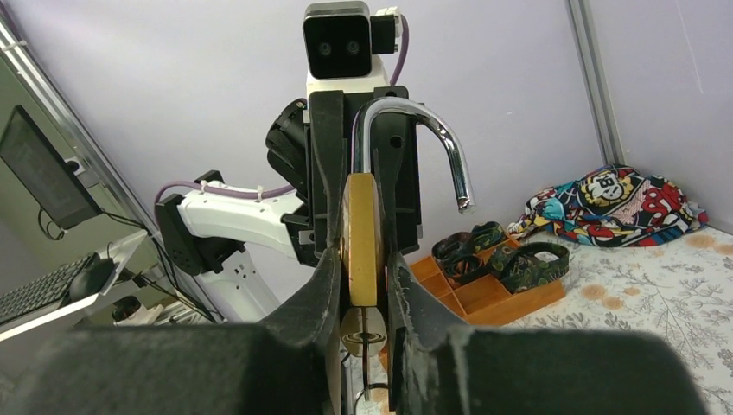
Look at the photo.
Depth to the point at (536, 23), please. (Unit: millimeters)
762 mm.

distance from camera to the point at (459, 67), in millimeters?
776 mm.

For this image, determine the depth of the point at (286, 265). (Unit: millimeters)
891 mm.

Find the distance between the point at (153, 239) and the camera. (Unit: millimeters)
820 mm.

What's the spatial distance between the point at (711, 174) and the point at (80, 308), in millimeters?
1126 mm.

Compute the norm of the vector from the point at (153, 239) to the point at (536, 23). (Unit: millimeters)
937 mm.

